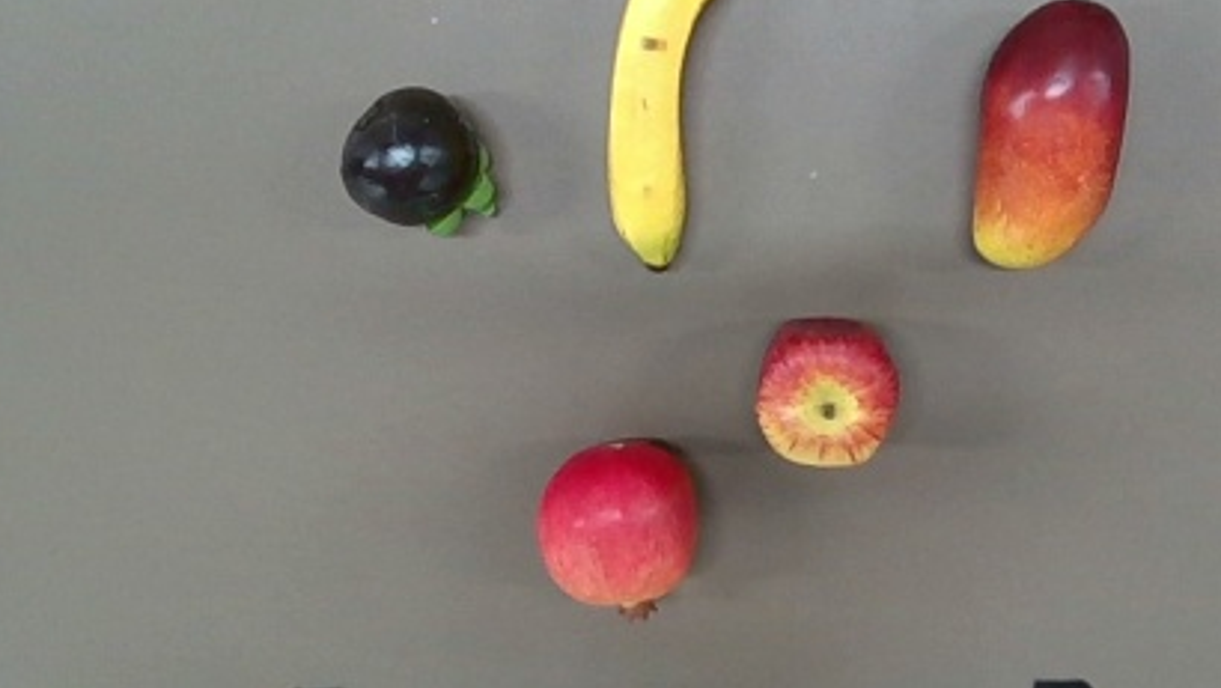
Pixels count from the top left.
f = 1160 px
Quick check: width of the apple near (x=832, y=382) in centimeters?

I'd estimate 6.3 centimeters.

